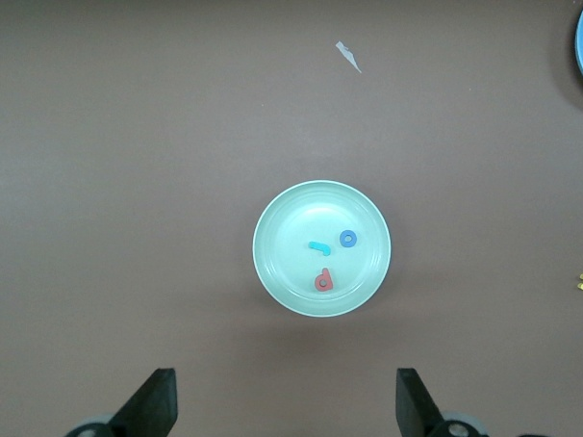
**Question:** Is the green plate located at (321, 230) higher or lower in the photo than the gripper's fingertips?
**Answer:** higher

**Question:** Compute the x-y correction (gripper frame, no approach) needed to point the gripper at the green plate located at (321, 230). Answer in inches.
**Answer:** 1.0 inches to the right and 1.4 inches up

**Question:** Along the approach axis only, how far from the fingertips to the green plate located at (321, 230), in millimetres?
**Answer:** ~394 millimetres

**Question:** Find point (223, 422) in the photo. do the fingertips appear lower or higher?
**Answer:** higher

